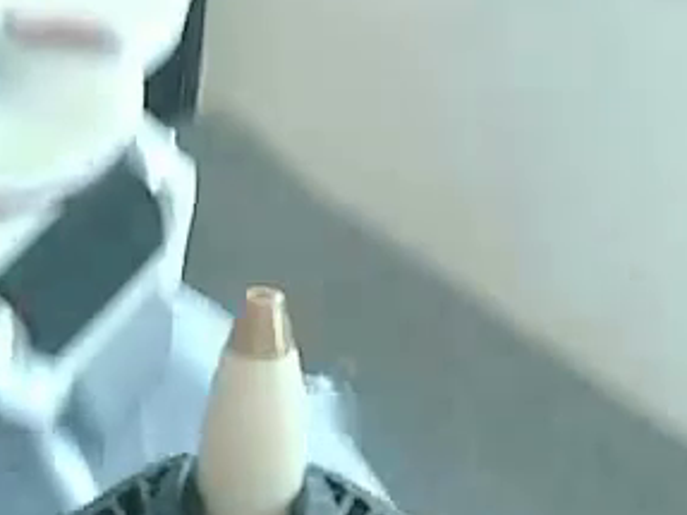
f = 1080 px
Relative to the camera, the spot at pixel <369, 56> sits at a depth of 70.1 centimetres.
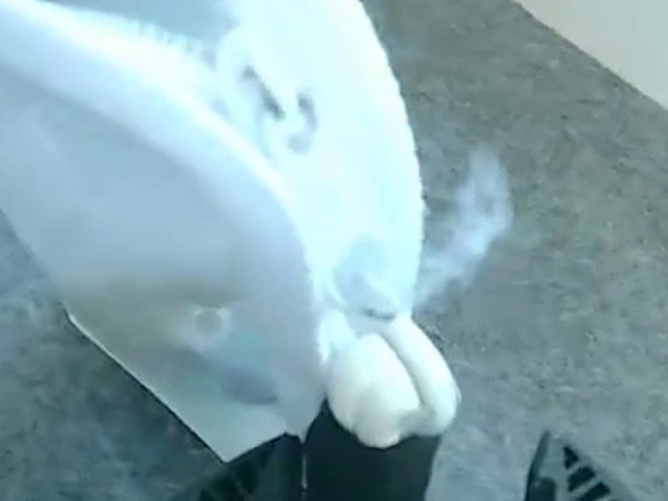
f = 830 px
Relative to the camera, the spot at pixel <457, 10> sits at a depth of 48.5 centimetres.
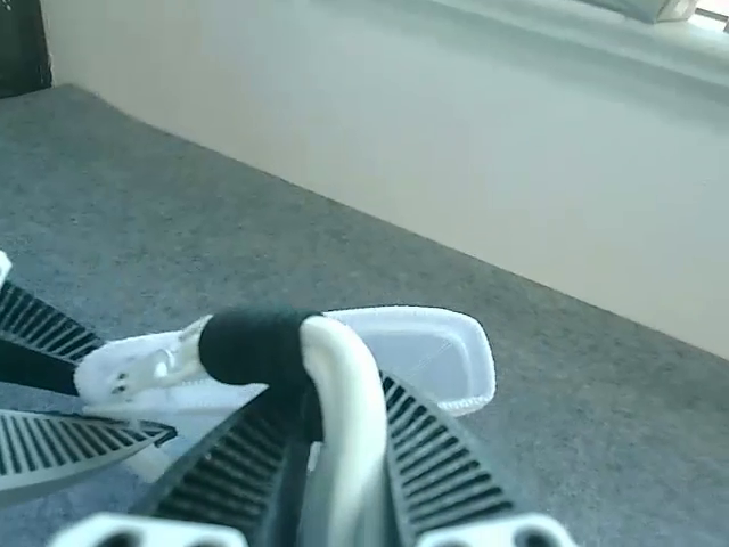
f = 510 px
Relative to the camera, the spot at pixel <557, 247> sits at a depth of 54.3 centimetres.
